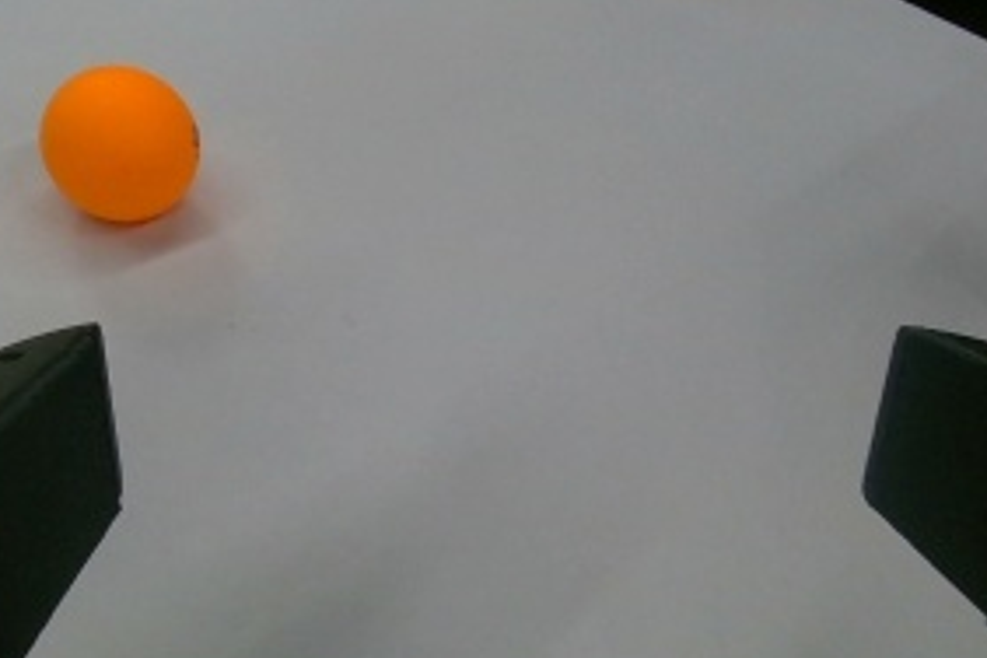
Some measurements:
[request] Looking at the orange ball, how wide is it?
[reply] 0.039 meters
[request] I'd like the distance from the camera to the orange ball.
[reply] 0.190 meters
